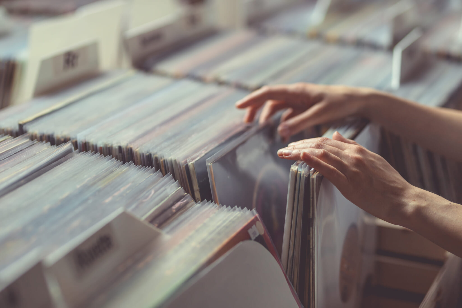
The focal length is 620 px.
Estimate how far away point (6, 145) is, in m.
0.700
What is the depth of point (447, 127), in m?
0.771
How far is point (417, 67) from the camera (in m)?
0.949
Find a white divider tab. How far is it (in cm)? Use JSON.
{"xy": [67, 67], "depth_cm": 89.4}
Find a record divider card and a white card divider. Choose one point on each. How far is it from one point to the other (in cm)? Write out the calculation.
Record divider card: at (407, 57), depth ≈ 90.8 cm
White card divider: at (165, 32), depth ≈ 102.2 cm
Difference in the image plane ≈ 37.2 cm
Depth difference = 102.2 − 90.8 = 11.4 cm
Distance = √(difference in the image plane² + depth difference²) = √(37.2² + 11.4²) = 38.9 cm
